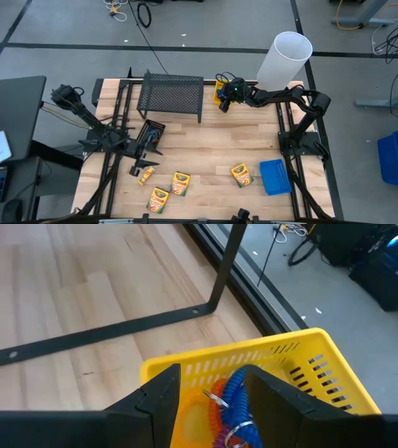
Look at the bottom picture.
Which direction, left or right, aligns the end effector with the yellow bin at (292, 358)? Right
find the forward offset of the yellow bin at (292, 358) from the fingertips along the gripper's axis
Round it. 7 centimetres
